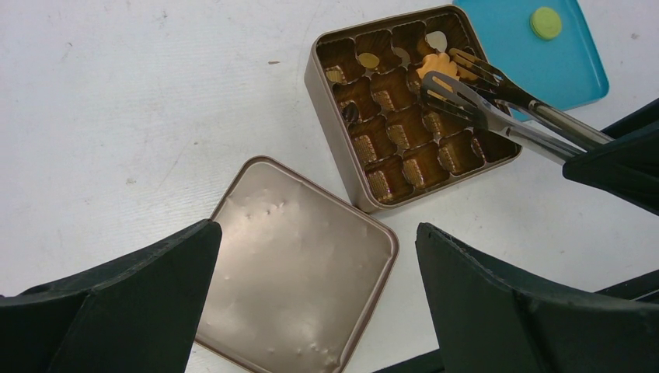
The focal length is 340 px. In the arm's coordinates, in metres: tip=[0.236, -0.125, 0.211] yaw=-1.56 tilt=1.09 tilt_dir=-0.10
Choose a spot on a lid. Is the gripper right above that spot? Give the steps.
Lid: at (299, 265)
Where the gripper would land: (283, 244)
Error right in the picture: about 0.017 m
Error up in the picture: about -0.021 m
Picture right, in the arm's axes = (cos(yaw), sin(yaw)) = (cos(-1.56), sin(-1.56)) = (0.011, -1.000)
Picture up, in the arm's axes = (-sin(yaw), cos(yaw)) = (1.000, 0.011)
Move = error right * picture right + error up * picture up = 0.017 * (0.011, -1.000) + (-0.021) * (1.000, 0.011) = (-0.021, -0.017) m
New position = tip + move = (0.236, -0.125) + (-0.021, -0.017) = (0.215, -0.142) m
Distance to move = sqrt((-0.021)^2 + (-0.017)^2) = 0.027 m
Lined up (within 0.02 m)? 0.027 >= 0.02, so no
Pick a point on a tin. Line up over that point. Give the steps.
Tin: at (446, 184)
Where the gripper would land: (283, 244)
Error right in the picture: about 0.154 m
Error up in the picture: about 0.059 m
Picture right, in the arm's axes = (cos(yaw), sin(yaw)) = (cos(-1.56), sin(-1.56)) = (0.011, -1.000)
Picture up, in the arm's axes = (-sin(yaw), cos(yaw)) = (1.000, 0.011)
Move = error right * picture right + error up * picture up = 0.154 * (0.011, -1.000) + 0.059 * (1.000, 0.011) = (0.061, -0.153) m
New position = tip + move = (0.236, -0.125) + (0.061, -0.153) = (0.297, -0.278) m
Distance to move = sqrt(0.061^2 + (-0.153)^2) = 0.165 m
Lined up to begin with (within 0.02 m)? 0.165 >= 0.02, so no
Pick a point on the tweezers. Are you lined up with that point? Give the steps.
Tweezers: at (496, 121)
Where the gripper would land: (283, 244)
Error right in the picture: about 0.152 m
Error up in the picture: about 0.092 m
Picture right, in the arm's axes = (cos(yaw), sin(yaw)) = (cos(-1.56), sin(-1.56)) = (0.011, -1.000)
Picture up, in the arm's axes = (-sin(yaw), cos(yaw)) = (1.000, 0.011)
Move = error right * picture right + error up * picture up = 0.152 * (0.011, -1.000) + 0.092 * (1.000, 0.011) = (0.094, -0.151) m
New position = tip + move = (0.236, -0.125) + (0.094, -0.151) = (0.330, -0.276) m
Distance to move = sqrt(0.094^2 + (-0.151)^2) = 0.178 m
Lined up (within 0.02 m)? 0.178 >= 0.02, so no
